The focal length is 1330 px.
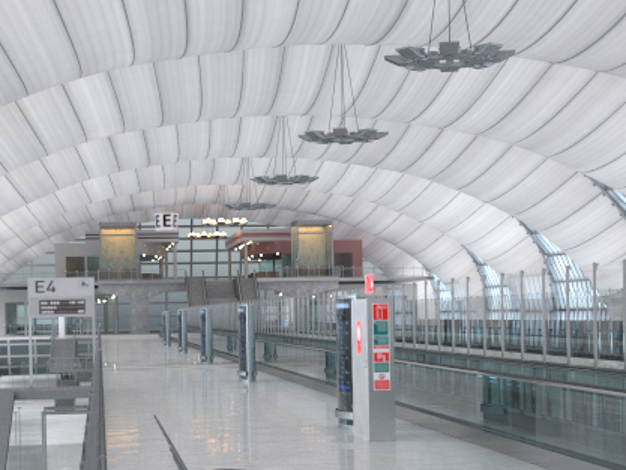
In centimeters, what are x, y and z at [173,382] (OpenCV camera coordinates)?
(-345, 364, 3268)

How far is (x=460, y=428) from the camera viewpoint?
1689 centimetres

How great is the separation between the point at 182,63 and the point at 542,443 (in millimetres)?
48999

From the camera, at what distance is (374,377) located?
16838 millimetres

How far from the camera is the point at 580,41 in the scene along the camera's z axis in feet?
163

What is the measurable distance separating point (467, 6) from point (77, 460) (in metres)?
28.1

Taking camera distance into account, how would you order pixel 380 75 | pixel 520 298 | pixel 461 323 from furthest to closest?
pixel 380 75, pixel 461 323, pixel 520 298

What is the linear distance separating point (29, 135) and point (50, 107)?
2229 millimetres

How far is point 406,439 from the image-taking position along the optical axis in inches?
670

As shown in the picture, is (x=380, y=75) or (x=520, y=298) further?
(x=380, y=75)

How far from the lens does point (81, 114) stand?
63067 millimetres

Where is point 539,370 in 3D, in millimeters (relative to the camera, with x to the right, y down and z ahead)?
(3067, 1832, 17976)

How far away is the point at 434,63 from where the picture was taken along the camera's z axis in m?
41.7

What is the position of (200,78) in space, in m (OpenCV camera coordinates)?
(-5.25, -7.24, 62.52)

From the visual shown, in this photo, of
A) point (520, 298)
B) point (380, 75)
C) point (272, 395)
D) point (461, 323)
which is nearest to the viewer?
point (520, 298)

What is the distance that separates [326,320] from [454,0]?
1558cm

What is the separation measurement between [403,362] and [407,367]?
0.23 meters

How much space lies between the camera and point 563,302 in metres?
17.8

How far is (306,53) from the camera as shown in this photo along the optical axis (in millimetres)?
62034

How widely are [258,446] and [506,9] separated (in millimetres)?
33820

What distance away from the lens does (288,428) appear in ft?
62.0

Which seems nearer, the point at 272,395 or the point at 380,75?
the point at 272,395
